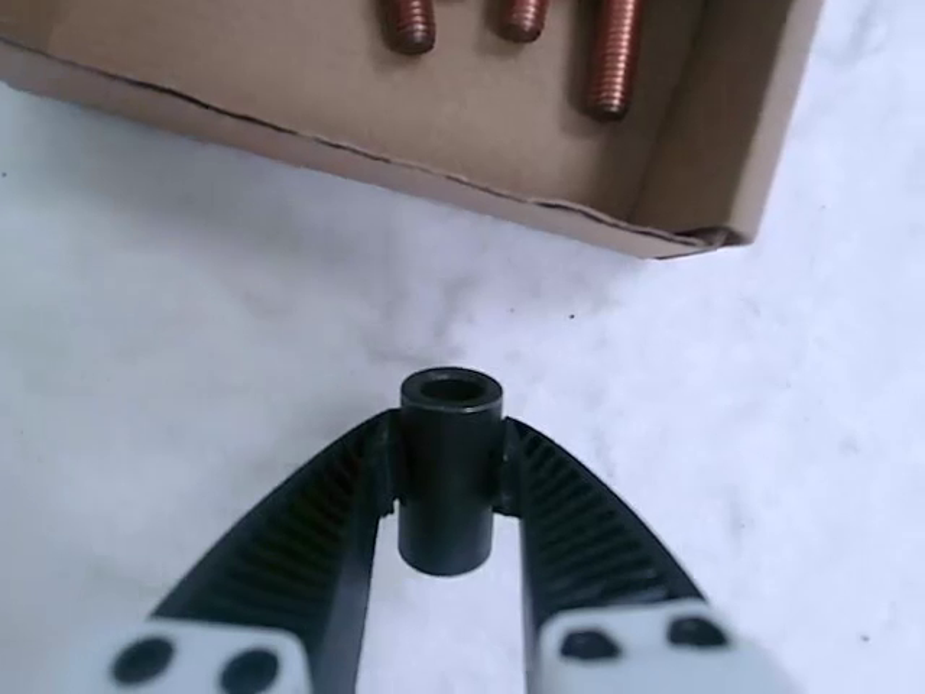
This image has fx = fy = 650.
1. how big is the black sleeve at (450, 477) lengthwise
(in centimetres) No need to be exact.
I'd say 4 centimetres.
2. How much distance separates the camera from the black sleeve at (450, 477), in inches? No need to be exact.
Roughly 5 inches.
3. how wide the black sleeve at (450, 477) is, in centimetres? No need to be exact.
Approximately 2 centimetres.
